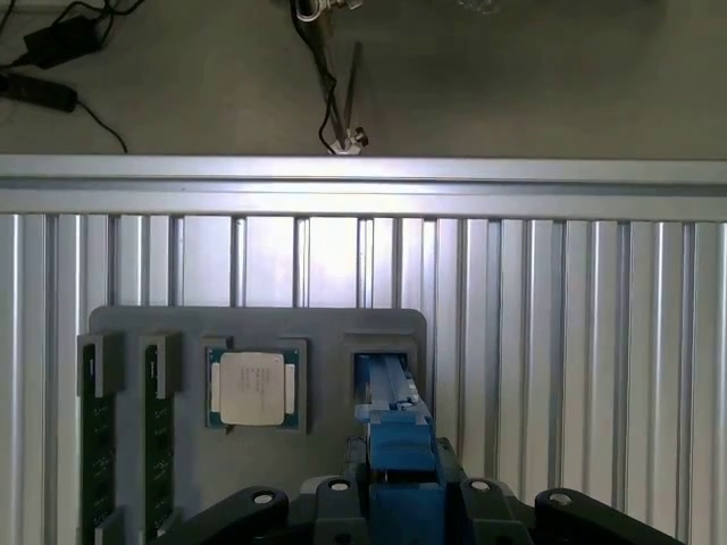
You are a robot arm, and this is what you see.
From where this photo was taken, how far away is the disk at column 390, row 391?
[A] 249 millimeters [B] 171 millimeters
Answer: B
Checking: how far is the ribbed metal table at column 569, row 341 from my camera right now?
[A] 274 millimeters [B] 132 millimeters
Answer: A
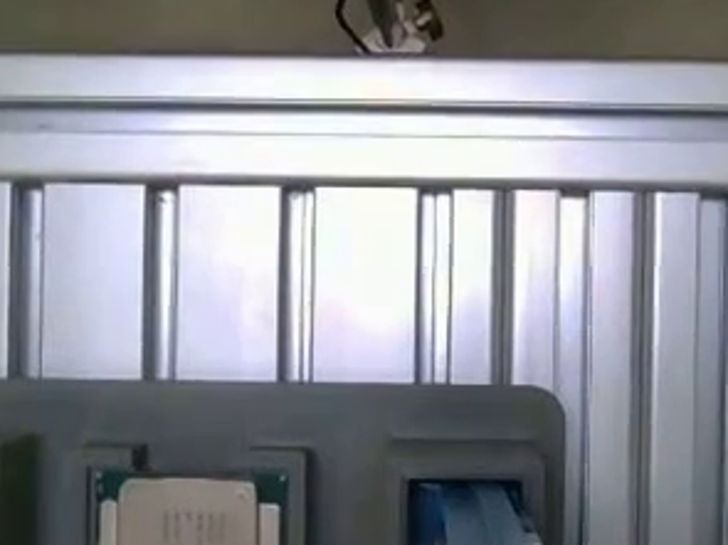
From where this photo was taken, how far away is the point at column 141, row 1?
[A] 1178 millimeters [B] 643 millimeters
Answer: A
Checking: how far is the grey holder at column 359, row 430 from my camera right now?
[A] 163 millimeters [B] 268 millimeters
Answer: B
